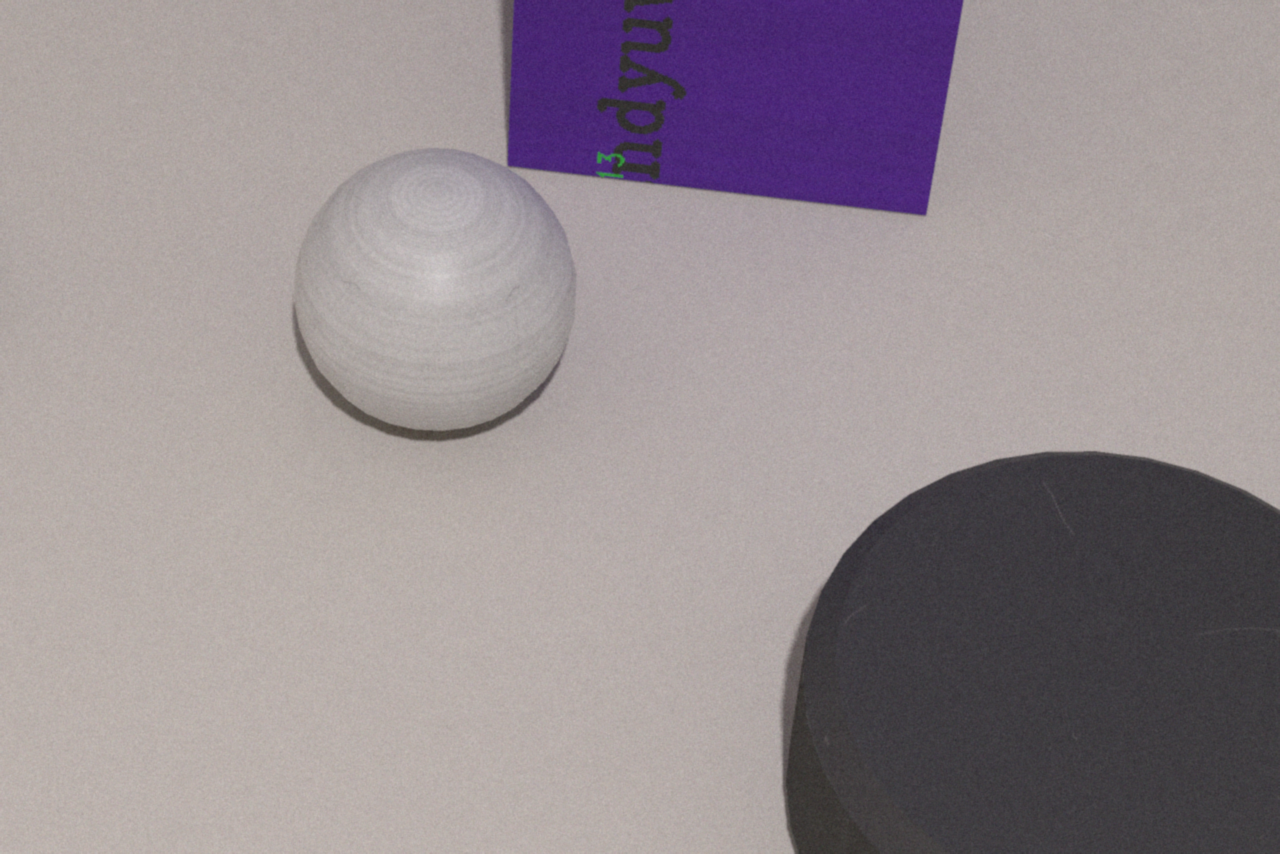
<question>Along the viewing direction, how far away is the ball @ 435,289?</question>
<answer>About 51.3 cm.</answer>
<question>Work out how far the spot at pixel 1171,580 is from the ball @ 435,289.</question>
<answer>Close to 11.4 cm.</answer>
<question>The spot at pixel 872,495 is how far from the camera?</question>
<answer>Roughly 54.2 cm.</answer>
